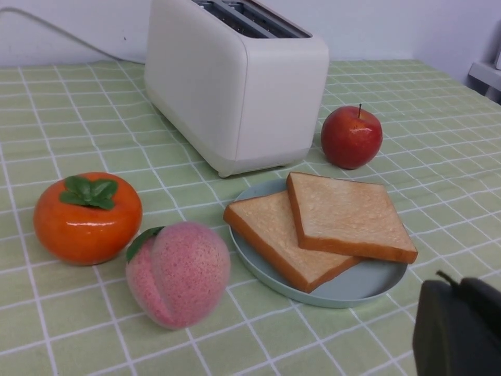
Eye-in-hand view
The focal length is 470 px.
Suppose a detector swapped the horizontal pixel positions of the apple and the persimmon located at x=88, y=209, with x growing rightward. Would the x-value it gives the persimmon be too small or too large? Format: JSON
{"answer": "too large"}
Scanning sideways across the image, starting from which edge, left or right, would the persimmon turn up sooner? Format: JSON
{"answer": "left"}
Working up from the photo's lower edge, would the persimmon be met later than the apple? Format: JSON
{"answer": "no"}
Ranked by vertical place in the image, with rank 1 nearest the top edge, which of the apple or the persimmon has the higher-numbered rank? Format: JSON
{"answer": "the persimmon"}
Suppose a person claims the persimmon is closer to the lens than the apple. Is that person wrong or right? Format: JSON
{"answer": "right"}
